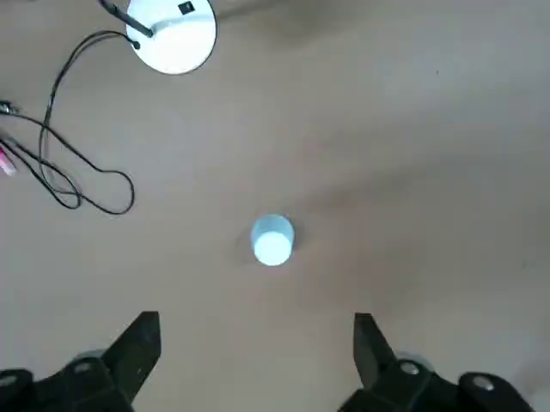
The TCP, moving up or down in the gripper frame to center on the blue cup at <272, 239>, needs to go 4 cm down.
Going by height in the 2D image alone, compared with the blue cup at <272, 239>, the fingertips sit lower.
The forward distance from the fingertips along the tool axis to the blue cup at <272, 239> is 36 cm.
